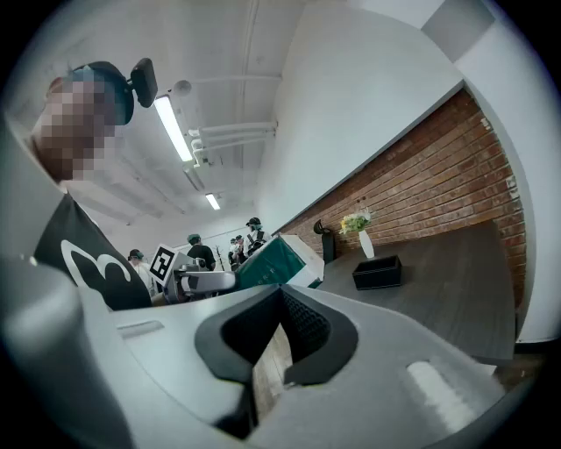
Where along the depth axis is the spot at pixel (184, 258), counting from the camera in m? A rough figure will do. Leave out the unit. 0.2
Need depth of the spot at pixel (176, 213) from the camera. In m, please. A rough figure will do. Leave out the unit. 4.2
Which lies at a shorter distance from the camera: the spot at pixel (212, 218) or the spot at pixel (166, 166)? spot at pixel (166, 166)
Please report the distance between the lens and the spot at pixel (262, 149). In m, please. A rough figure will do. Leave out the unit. 2.6
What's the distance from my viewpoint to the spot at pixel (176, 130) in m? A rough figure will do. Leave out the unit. 1.3
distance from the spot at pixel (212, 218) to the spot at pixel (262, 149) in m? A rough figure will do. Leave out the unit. 3.2
